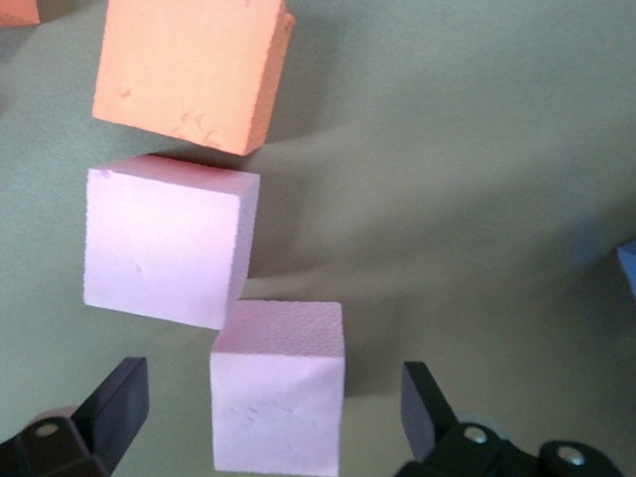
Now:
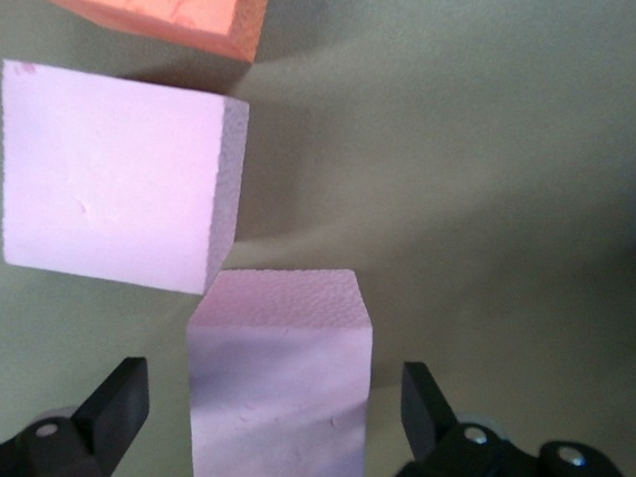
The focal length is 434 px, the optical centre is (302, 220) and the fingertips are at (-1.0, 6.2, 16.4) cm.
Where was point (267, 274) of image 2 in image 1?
[272, 304]
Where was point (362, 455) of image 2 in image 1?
[337, 447]
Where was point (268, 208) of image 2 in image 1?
[273, 253]
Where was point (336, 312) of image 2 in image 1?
[320, 342]
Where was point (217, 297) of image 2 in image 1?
[233, 326]
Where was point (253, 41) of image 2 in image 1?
[263, 133]
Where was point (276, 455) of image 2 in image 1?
[274, 445]
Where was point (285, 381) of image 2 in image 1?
[281, 393]
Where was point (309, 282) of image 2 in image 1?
[304, 313]
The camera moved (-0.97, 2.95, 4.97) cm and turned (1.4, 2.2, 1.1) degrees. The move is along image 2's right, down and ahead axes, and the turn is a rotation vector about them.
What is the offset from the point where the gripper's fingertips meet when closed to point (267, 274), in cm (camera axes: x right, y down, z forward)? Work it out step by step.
Same point in image 1: (272, 304)
Lens distortion: small
Corrected for the turn = (272, 304) rotated by (-1.4, -2.2, -1.1) degrees = (257, 316)
Shift in y = 316 − 274 = 42 px
Pixels from centre = 316 − 220 = 96 px
Depth = (focal length × move down − pixels from centre × move ahead) ÷ shift = (434 × 2.95 − 96 × 4.97) ÷ 42 = (1280.3 − 477.12) ÷ 42 = 803.18 ÷ 42 = 19.1 cm
Right of the camera = (x − centre x) × depth ÷ focal length = (267 − 302) × 19.1 ÷ 434 = -1.5 cm
Down from the camera = (y − centre y) × depth ÷ focal length = (274 − 220) × 19.1 ÷ 434 = 2.4 cm
Offset = (right, down, depth) − fingertips = (-1.5, 2.4, 19.1) − (-1.0, 6.2, 16.4) = (-0.5, -3.8, 2.7) cm
If I closed now, would that point be between the fingertips? no
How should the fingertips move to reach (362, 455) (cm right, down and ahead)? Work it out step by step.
Same point in image 1: (337, 447)
Lens distortion: small
Corrected for the turn = (337, 447) rotated by (-1.4, -2.2, -1.1) degrees = (325, 460)
Shift in x = 325 − 362 = -37 px
Pixels from centre = 325 − 302 = 23 px
Depth = (focal length × move right − pixels from centre × move ahead) ÷ shift = (434 × (-0.97) − 23 × 4.97) ÷ (-37) = (-420.98 − 114.31) ÷ (-37) = -535.29 ÷ (-37) = 14.5 cm
Right of the camera = (x − centre x) × depth ÷ focal length = (362 − 302) × 14.5 ÷ 434 = 2.0 cm
Down from the camera = (y − centre y) × depth ÷ focal length = (455 − 220) × 14.5 ÷ 434 = 7.9 cm
Offset = (right, down, depth) − fingertips = (2.0, 7.9, 14.5) − (-1.0, 6.2, 16.4) = (3.0, 1.7, -1.9) cm
If I closed now, would that point be between the fingertips? maybe
